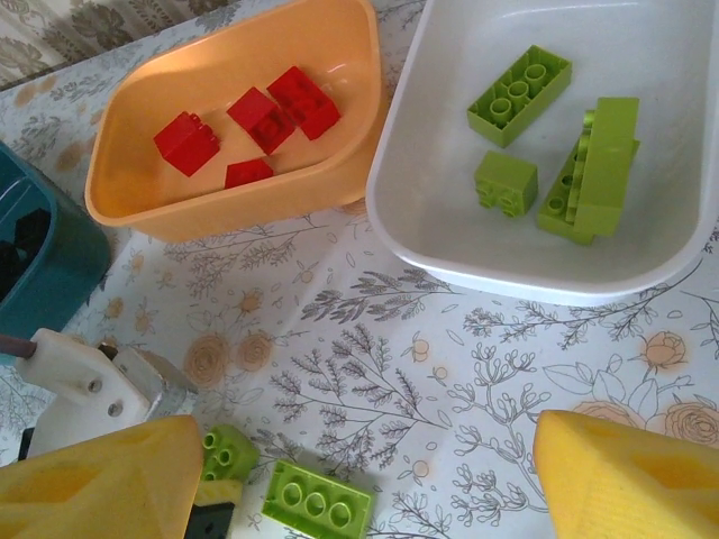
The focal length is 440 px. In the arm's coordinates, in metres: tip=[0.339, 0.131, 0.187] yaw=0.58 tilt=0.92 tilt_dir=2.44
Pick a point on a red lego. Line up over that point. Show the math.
Red lego: pixel (306, 103)
Where the gripper would land: (479, 454)
Error right in the picture ≈ -0.096 m
Error up in the picture ≈ 0.258 m
Picture right, in the arm's axes = (cos(yaw), sin(yaw)) = (cos(0.58), sin(0.58)) = (0.836, 0.548)
Picture up, in the arm's axes = (-sin(yaw), cos(yaw)) = (-0.548, 0.836)
Move = error right * picture right + error up * picture up = -0.096 * (0.836, 0.548) + 0.258 * (-0.548, 0.836) = (-0.222, 0.163) m
Goal = tip + move = (0.339, 0.131) + (-0.222, 0.163) = (0.117, 0.294) m
Length of the move = sqrt((-0.222)^2 + 0.163^2) = 0.275 m
Lined up already (within 0.02 m)? 0.275 >= 0.02, so no
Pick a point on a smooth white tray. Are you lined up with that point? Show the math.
Smooth white tray: pixel (647, 49)
Where the gripper would land: (479, 454)
Error right in the picture ≈ 0.140 m
Error up in the picture ≈ 0.238 m
Picture right, in the arm's axes = (cos(yaw), sin(yaw)) = (cos(0.58), sin(0.58)) = (0.836, 0.548)
Picture up, in the arm's axes = (-sin(yaw), cos(yaw)) = (-0.548, 0.836)
Move = error right * picture right + error up * picture up = 0.140 * (0.836, 0.548) + 0.238 * (-0.548, 0.836) = (-0.013, 0.276) m
Goal = tip + move = (0.339, 0.131) + (-0.013, 0.276) = (0.326, 0.407) m
Length of the move = sqrt((-0.013)^2 + 0.276^2) = 0.276 m
Lined up (within 0.02 m)? 0.276 >= 0.02, so no
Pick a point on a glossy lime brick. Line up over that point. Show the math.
Glossy lime brick: pixel (540, 75)
Where the gripper would land: (479, 454)
Error right in the picture ≈ 0.072 m
Error up in the picture ≈ 0.222 m
Picture right, in the arm's axes = (cos(yaw), sin(yaw)) = (cos(0.58), sin(0.58)) = (0.836, 0.548)
Picture up, in the arm's axes = (-sin(yaw), cos(yaw)) = (-0.548, 0.836)
Move = error right * picture right + error up * picture up = 0.072 * (0.836, 0.548) + 0.222 * (-0.548, 0.836) = (-0.061, 0.225) m
Goal = tip + move = (0.339, 0.131) + (-0.061, 0.225) = (0.278, 0.356) m
Length of the move = sqrt((-0.061)^2 + 0.225^2) = 0.233 m
Lined up already (within 0.02 m)? 0.233 >= 0.02, so no
